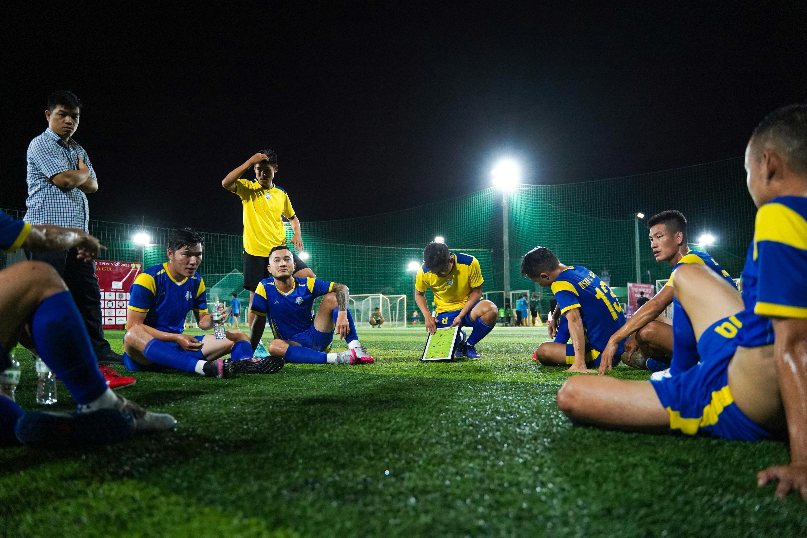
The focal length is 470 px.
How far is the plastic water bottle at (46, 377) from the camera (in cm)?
243.8
